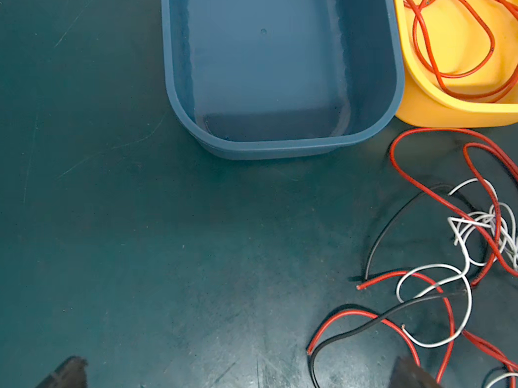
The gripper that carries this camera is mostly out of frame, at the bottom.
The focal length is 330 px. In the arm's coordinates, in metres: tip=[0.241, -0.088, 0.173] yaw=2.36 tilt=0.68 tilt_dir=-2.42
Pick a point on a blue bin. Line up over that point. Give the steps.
Blue bin: at (286, 77)
Where the gripper would land: (219, 309)
Offset right in the image ≈ 0.057 m
Offset up in the image ≈ 0.182 m
Image right, in the arm's axes = (cos(yaw), sin(yaw)) = (cos(2.36), sin(2.36)) = (-0.710, 0.704)
Image up, in the arm's axes = (-sin(yaw), cos(yaw)) = (-0.704, -0.710)
Move = offset right × image right + offset up × image up = 0.057 × (-0.710, 0.704) + 0.182 × (-0.704, -0.710) = (-0.169, -0.089) m
New position = tip + move = (0.241, -0.088) + (-0.169, -0.089) = (0.072, -0.177) m
Length of the move = √((-0.169)² + (-0.089)²) = 0.191 m
Lined up before the move (within 0.02 m)? 0.191 ≥ 0.02, so no
